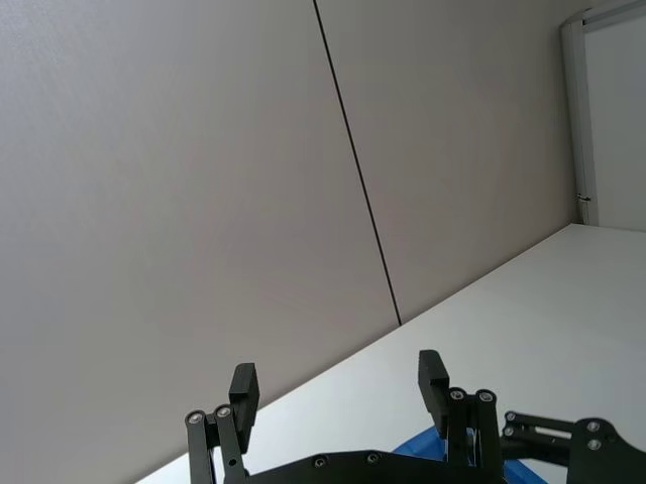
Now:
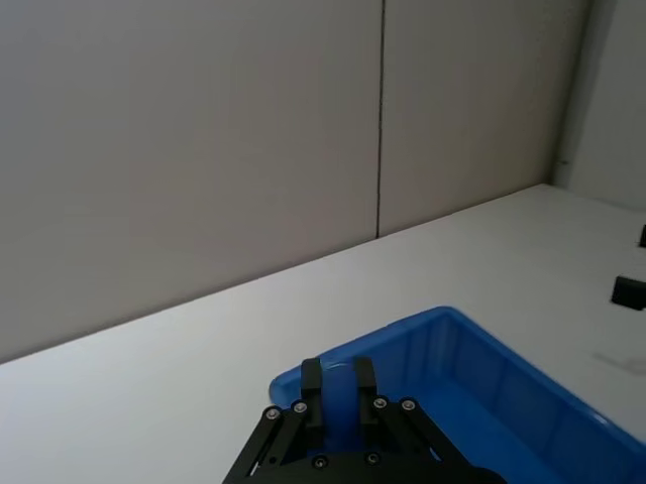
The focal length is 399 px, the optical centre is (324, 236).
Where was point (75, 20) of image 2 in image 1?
[74, 216]
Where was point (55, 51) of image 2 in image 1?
[61, 245]
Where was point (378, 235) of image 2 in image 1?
[399, 322]
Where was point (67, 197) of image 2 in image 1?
[89, 362]
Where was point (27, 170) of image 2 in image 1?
[52, 348]
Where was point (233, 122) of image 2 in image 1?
[226, 258]
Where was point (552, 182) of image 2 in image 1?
[581, 220]
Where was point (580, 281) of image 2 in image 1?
[624, 340]
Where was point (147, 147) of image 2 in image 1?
[153, 301]
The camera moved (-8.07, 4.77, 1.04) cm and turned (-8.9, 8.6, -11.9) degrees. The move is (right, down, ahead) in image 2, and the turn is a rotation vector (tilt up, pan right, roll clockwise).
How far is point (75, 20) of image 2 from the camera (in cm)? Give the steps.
Match in image 1: (74, 216)
Lens distortion: small
Corrected for the turn = (74, 216) rotated by (8.9, -8.6, 11.9) degrees = (-11, 81)
Parallax in x = -11 - 75 = -86 px
Pixels from centre = -11 - 324 = -335 px
Depth = (focal length * move right - pixels from centre * move ahead) / parallax = (399 * (-8.07) - (-335) * 1.04) / (-86) = (-3219.93 - (-348.4)) / (-86) = -2871.53 / (-86) = 33.4 cm
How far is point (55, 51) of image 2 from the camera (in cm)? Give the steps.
Match in image 1: (61, 245)
Lens distortion: small
Corrected for the turn = (61, 245) rotated by (8.9, -8.6, 11.9) degrees = (-30, 111)
Parallax in x = -30 - 55 = -85 px
Pixels from centre = -30 - 324 = -354 px
Depth = (focal length * move right - pixels from centre * move ahead) / parallax = (399 * (-8.07) - (-354) * 1.04) / (-85) = (-3219.93 - (-368.16)) / (-85) = -2851.77 / (-85) = 33.6 cm
